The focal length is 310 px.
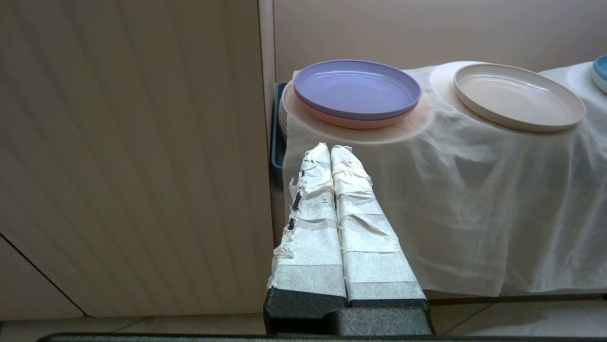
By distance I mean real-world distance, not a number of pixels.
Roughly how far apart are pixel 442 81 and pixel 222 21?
43.6 cm

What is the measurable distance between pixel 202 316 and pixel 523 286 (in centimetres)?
64.7

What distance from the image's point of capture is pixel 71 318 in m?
0.685

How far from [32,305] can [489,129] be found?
3.046 feet

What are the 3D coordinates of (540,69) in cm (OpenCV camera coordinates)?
(55.2, -24.4, 72.2)

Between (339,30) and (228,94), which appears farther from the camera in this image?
(339,30)

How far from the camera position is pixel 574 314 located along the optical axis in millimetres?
752

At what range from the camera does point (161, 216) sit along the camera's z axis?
1.479ft

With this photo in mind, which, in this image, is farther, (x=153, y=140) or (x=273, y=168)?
(x=273, y=168)

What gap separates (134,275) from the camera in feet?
1.849

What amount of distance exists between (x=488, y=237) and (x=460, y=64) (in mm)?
348

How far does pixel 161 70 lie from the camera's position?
30.2cm

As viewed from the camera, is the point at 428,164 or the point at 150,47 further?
the point at 428,164

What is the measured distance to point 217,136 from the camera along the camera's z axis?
356 mm

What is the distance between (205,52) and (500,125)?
1.410ft

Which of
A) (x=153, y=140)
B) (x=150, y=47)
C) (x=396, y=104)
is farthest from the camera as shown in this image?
(x=396, y=104)

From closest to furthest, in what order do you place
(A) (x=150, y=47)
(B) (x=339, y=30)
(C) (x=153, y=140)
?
(A) (x=150, y=47) < (C) (x=153, y=140) < (B) (x=339, y=30)

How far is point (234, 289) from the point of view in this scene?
60.5 centimetres

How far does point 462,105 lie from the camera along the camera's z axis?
0.503 m

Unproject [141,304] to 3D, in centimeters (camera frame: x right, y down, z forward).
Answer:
(-34.1, 27.1, 64.1)

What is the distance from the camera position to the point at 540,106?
0.509 metres

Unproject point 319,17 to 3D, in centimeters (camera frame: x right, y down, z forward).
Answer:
(3.1, -32.9, 65.0)
